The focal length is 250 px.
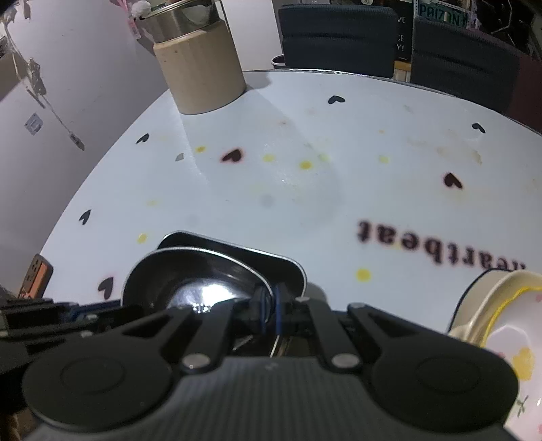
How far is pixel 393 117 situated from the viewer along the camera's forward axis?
13.04 inches

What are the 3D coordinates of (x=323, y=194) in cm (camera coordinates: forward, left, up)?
(27.8, -5.7, 4.1)

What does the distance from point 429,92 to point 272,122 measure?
1.039 ft

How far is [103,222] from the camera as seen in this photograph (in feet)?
1.067

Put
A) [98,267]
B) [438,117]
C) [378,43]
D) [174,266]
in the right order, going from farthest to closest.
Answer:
1. [378,43]
2. [438,117]
3. [98,267]
4. [174,266]

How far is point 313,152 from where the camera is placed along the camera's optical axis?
0.315 m

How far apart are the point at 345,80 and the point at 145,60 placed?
90.1 cm

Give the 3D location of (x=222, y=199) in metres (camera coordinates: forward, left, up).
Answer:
(0.301, 0.060, 0.039)

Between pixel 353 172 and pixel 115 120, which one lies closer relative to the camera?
pixel 353 172

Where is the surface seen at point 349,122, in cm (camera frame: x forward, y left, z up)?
(33.7, -11.4, 16.2)

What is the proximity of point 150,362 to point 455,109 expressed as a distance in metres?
0.523

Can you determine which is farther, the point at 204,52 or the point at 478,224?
the point at 204,52

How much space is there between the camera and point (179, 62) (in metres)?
0.328

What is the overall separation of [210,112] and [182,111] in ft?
0.199

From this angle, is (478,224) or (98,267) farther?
(98,267)

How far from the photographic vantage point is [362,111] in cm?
34.9

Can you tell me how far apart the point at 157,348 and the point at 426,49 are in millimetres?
878

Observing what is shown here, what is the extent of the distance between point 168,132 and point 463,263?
491mm

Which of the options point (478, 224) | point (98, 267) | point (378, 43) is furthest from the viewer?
point (378, 43)

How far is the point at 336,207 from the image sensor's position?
10.49 inches

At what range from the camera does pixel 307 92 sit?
1.310 feet

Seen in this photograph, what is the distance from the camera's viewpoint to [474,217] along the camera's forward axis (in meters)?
0.227

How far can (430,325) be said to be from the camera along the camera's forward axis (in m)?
0.185
